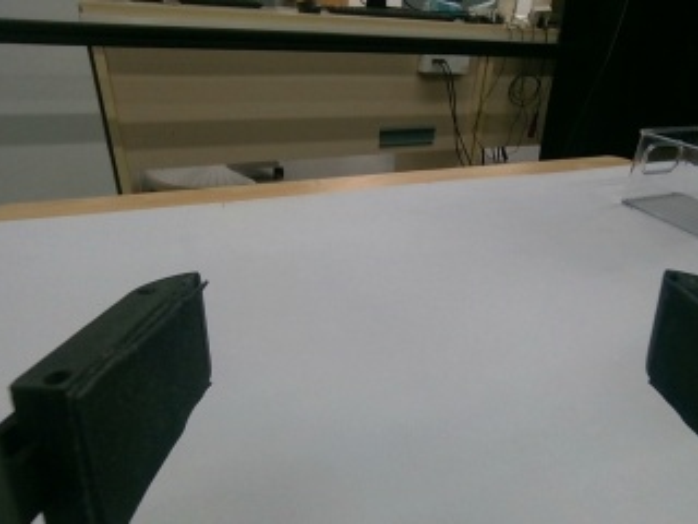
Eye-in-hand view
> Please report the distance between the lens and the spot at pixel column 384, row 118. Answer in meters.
1.567 m
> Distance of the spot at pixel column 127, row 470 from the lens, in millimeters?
69 mm
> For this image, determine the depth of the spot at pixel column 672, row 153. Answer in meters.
0.411 m
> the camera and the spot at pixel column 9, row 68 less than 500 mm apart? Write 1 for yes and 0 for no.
0
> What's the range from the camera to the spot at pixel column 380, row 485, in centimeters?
17.9 cm
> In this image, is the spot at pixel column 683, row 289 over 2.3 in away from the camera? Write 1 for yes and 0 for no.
1
